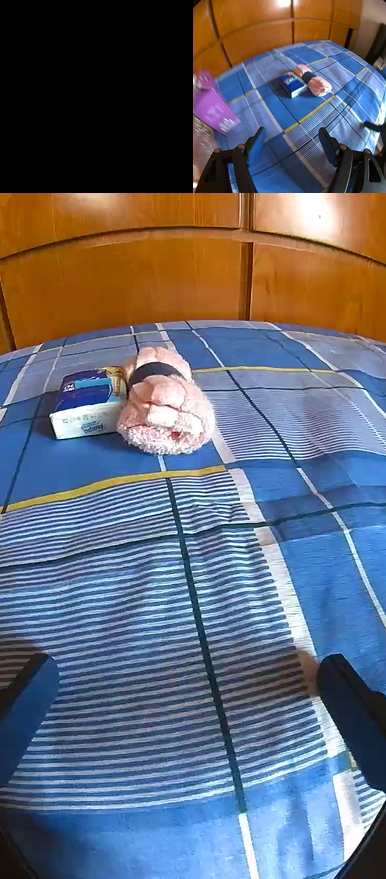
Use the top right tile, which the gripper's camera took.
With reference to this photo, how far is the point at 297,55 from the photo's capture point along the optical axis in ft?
1.270

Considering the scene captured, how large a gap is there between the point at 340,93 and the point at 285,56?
0.275m

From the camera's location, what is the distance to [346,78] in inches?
11.36

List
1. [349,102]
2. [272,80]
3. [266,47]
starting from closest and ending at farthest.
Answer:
[349,102] → [272,80] → [266,47]

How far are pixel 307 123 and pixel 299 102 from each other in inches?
2.45

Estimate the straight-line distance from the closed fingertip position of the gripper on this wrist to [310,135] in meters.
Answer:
0.072

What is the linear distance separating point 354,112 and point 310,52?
34.0 centimetres

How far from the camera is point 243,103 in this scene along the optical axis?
23.6cm

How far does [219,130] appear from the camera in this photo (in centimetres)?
15.0

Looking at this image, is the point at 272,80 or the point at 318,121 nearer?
the point at 318,121

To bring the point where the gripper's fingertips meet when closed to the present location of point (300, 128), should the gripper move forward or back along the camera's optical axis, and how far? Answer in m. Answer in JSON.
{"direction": "forward", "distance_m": 0.059}

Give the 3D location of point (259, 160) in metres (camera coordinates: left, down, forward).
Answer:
(0.060, 0.125, 0.142)

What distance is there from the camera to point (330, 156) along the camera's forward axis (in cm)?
6.7

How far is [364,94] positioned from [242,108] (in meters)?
0.390

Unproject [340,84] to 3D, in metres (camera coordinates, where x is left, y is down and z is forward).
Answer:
(-0.167, -0.043, 0.269)

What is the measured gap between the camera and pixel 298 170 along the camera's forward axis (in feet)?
0.421

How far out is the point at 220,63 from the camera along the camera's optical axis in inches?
12.89

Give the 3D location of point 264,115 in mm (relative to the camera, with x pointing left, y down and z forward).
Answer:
(60, 44, 212)

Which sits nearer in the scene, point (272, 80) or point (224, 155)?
point (224, 155)

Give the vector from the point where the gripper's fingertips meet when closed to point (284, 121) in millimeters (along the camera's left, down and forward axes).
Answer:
(15, 11, 73)

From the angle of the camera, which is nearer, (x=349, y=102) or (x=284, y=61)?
(x=349, y=102)

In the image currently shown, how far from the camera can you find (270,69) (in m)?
0.325

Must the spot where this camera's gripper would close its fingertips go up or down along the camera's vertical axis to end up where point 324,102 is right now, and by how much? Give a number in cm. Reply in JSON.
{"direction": "up", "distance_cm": 3.2}

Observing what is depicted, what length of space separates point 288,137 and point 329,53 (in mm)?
450

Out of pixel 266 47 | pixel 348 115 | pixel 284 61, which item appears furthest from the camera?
pixel 266 47

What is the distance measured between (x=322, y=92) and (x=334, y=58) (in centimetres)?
27.7

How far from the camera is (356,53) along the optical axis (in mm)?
996
